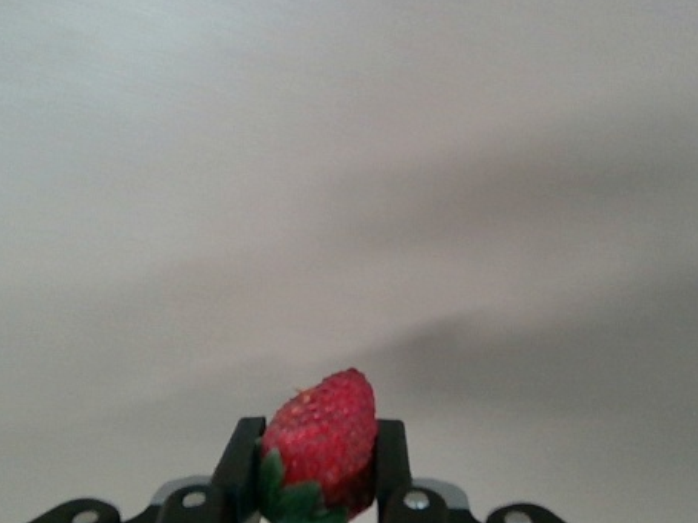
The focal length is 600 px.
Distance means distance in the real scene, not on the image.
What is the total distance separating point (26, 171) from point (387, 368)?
0.494ft

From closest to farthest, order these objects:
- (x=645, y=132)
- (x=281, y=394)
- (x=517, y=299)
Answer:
(x=645, y=132) < (x=517, y=299) < (x=281, y=394)

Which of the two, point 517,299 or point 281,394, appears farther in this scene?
point 281,394

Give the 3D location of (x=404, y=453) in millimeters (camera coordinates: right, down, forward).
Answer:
(13, 45, 142)

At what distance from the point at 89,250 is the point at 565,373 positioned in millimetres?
181

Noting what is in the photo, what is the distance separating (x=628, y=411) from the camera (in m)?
0.22

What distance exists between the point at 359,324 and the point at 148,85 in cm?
11.2

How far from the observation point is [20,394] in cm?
24.4

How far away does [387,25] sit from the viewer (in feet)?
0.62

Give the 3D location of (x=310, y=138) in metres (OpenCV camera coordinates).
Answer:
(-0.013, -0.042, 0.202)

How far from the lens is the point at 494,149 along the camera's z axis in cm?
19.7

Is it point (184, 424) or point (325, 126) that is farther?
point (184, 424)

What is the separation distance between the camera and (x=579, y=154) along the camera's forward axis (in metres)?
0.19

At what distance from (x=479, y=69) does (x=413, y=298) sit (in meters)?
0.08

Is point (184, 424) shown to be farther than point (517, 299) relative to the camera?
Yes

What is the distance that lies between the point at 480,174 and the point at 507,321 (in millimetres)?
54

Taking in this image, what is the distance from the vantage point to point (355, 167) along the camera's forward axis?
20.4cm

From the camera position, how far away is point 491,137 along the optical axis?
0.20 metres

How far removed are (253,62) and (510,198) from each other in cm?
9.8

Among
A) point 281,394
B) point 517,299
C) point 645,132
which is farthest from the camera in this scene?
point 281,394

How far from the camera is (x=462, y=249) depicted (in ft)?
0.68

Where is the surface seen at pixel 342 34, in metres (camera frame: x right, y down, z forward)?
(-0.002, -0.074, 0.192)

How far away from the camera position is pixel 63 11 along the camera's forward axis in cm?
19.9
